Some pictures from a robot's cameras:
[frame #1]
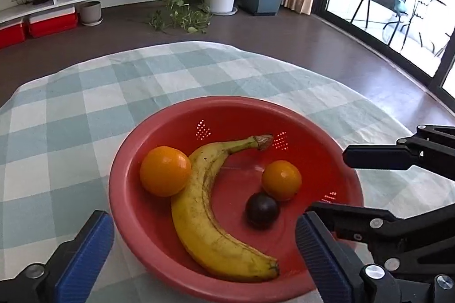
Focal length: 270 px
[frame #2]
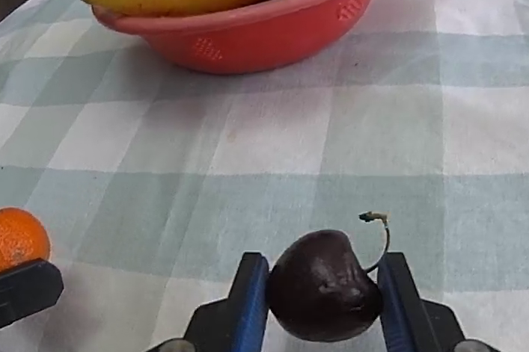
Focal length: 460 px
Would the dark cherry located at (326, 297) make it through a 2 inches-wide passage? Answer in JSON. {"value": true}
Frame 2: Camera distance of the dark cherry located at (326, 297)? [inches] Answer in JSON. {"value_in": 4.2}
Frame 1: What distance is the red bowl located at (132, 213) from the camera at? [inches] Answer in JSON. {"value_in": 6.7}
